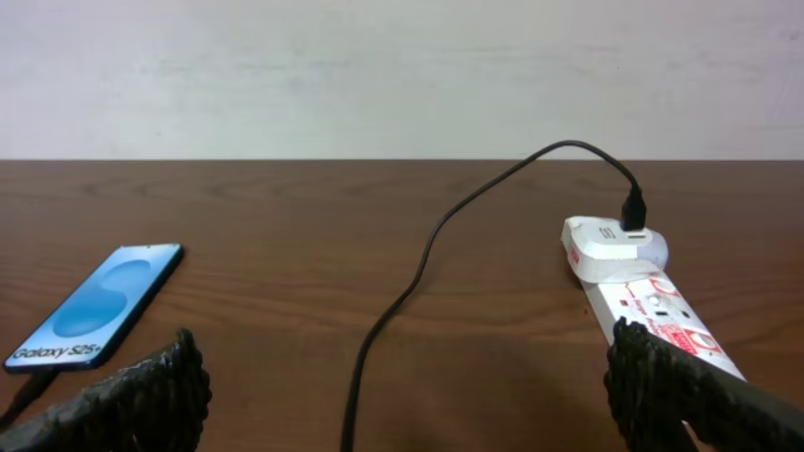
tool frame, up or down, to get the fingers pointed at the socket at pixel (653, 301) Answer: Down.
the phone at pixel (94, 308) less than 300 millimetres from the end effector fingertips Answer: No.
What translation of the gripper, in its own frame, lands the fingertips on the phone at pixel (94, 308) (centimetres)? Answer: Left by 26.5 centimetres / down by 14.1 centimetres / forward by 21.5 centimetres.
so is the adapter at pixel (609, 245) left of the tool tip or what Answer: No.
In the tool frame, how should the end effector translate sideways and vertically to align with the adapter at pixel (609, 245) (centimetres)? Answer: Right by 16.1 centimetres / down by 7.3 centimetres.
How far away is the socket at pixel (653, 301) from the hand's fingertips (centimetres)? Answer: Approx. 27.9 centimetres.
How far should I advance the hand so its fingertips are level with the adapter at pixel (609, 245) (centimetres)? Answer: Approx. 20.7 centimetres.
